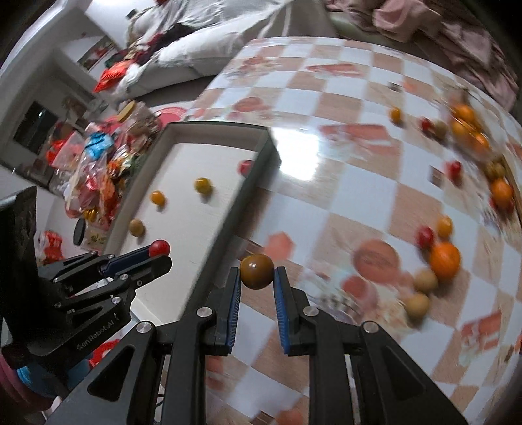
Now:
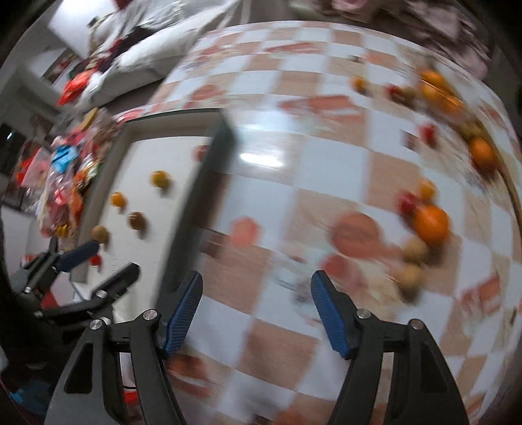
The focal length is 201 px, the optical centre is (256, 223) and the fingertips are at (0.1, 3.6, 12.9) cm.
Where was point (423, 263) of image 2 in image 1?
[432, 294]
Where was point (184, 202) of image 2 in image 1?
[226, 211]
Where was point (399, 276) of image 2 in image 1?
[408, 303]
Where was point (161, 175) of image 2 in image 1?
[204, 182]
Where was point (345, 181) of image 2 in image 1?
[372, 210]
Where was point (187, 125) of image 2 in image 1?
[232, 137]
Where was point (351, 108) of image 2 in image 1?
[385, 139]
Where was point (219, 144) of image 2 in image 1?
[263, 162]
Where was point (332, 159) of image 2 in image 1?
[363, 188]
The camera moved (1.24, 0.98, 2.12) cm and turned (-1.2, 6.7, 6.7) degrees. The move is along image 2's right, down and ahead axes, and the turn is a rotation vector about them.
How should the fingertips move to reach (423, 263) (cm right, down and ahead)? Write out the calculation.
In image 1: (432, 294)
Lens distortion: too large to triangulate
Depth by eye ~ 13.6 cm
Right of the camera ~ 15.6 cm
Down from the camera ~ 3.8 cm
Offset = (right, down, depth) - fingertips = (15.6, 3.8, 13.6) - (0.1, 3.6, 12.9) = (15.5, 0.2, 0.7) cm
Would closing now pinch that exact spot? no
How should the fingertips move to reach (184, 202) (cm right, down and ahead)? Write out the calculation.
In image 1: (226, 211)
Lens distortion: too large to triangulate
Depth by eye ~ 17.8 cm
Right of the camera ~ -6.6 cm
Down from the camera ~ -2.0 cm
Offset = (right, down, depth) - fingertips = (-6.6, -2.0, 17.8) - (0.1, 3.6, 12.9) = (-6.7, -5.6, 4.9) cm
Would closing now pinch that exact spot? no
